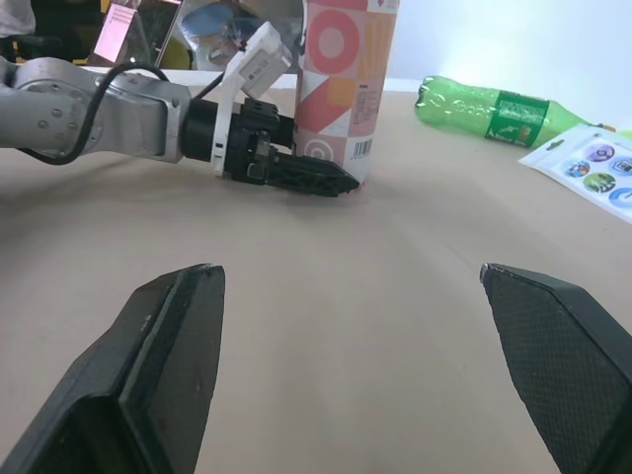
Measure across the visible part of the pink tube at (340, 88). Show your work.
Actual size ≈ 6.0 cm
Edges: (298, 85), (381, 91)
Size in pixels = √((381 − 298)² + (91 − 85)²) = 83 px
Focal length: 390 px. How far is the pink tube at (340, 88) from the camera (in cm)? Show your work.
Depth = focal length × actual size / size in pixels = 390 × 6.0 / 83 = 28.2 cm
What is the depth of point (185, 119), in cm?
28.4
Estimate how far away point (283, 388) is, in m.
0.157
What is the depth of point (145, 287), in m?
0.076
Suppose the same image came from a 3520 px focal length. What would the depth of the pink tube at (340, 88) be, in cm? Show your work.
Depth = focal length × actual size / size in pixels = 3520 × 6.0 / 83 = 254.5 cm
